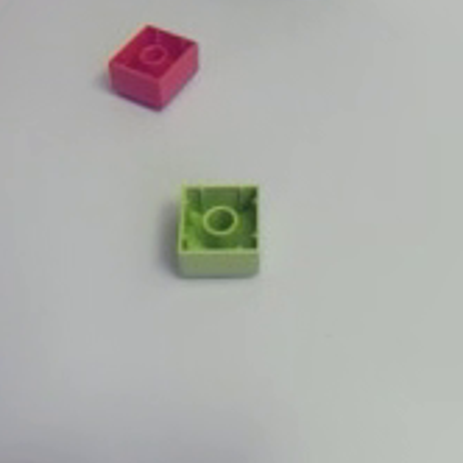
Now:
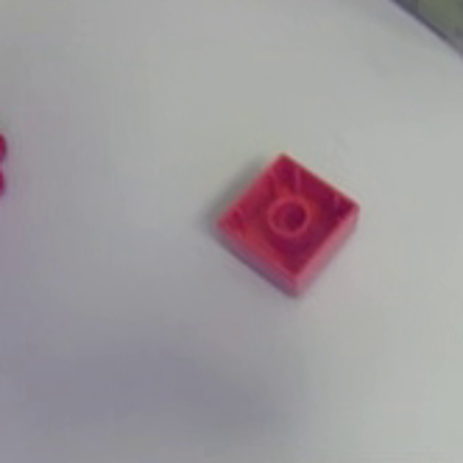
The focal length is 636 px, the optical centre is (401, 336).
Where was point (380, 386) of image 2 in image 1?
[225, 156]
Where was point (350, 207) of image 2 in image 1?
[191, 45]
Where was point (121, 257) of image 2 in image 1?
[43, 114]
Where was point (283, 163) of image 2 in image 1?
[147, 30]
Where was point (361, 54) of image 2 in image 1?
out of view
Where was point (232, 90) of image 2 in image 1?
[114, 19]
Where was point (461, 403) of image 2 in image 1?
[284, 160]
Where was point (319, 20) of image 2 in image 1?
out of view
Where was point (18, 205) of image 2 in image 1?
out of view
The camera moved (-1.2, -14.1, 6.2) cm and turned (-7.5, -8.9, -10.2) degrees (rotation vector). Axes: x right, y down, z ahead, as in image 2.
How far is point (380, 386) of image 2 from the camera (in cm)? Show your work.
Match in image 1: (225, 156)
Lens distortion: too large to triangulate
Depth by eye ≈ 20.2 cm
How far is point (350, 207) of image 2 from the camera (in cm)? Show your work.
Match in image 1: (191, 45)
Lens distortion: too large to triangulate
Depth by eye ≈ 19.3 cm
